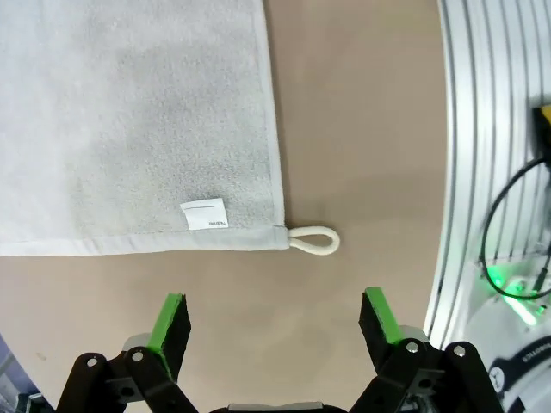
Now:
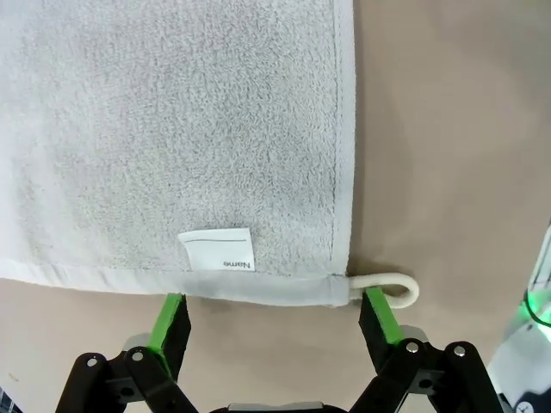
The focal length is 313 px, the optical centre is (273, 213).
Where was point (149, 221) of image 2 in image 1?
[162, 198]
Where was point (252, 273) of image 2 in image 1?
[227, 228]
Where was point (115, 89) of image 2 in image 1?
[139, 118]
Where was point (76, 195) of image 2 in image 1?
[114, 185]
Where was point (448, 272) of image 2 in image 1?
[359, 223]
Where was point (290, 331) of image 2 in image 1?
[256, 272]
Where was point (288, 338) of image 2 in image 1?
[256, 278]
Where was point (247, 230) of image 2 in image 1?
[221, 199]
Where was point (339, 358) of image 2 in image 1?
[294, 295]
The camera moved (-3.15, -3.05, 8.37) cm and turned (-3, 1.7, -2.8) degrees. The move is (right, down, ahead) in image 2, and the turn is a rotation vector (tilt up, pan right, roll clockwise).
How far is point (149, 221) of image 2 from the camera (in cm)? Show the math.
Match in image 1: (162, 198)
Lens distortion: too large to triangulate
Depth by eye ≈ 13.8 cm
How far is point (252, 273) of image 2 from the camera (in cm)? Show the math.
Match in image 1: (227, 228)
Lens distortion: small
With the camera's turn undone = (227, 228) rotated by (3, -1.7, 2.8) degrees = (217, 209)
Parallax in y = 209 - 273 = -64 px
Pixels from centre = 209 - 213 = -4 px
Depth = (focal length × move down - pixels from centre × move ahead) / parallax = (313 × (-3.05) - (-4) × 8.37) / (-64) = (-954.65 - (-33.48)) / (-64) = -921.17 / (-64) = 14.4 cm
